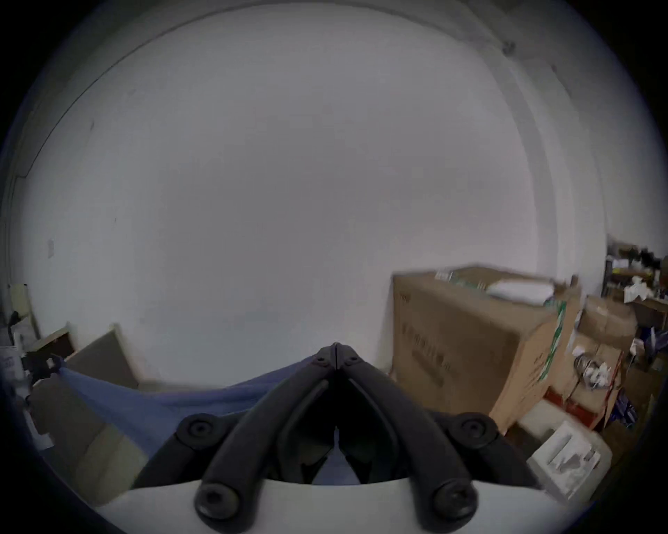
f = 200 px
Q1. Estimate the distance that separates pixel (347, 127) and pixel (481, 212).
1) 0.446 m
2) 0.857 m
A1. 2

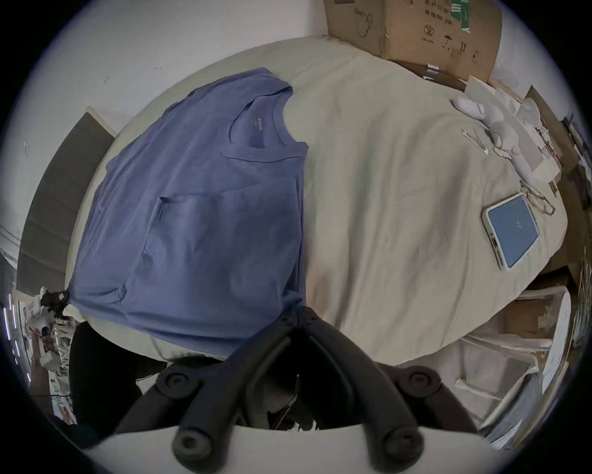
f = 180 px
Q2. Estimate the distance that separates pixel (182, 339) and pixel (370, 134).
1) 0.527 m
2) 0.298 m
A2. 2

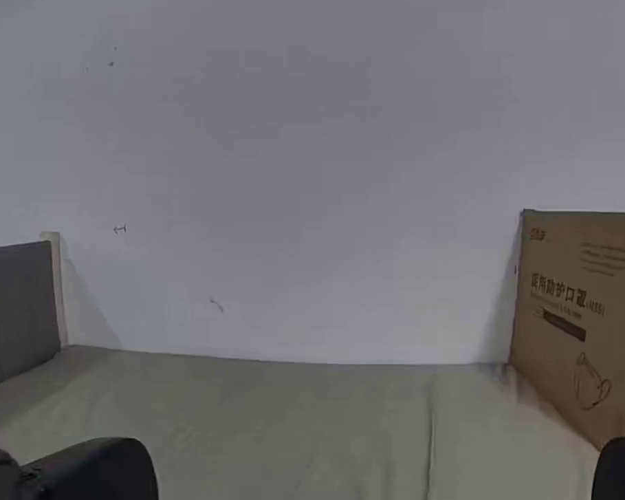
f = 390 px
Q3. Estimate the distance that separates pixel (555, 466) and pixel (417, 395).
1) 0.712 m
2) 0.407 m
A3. 2

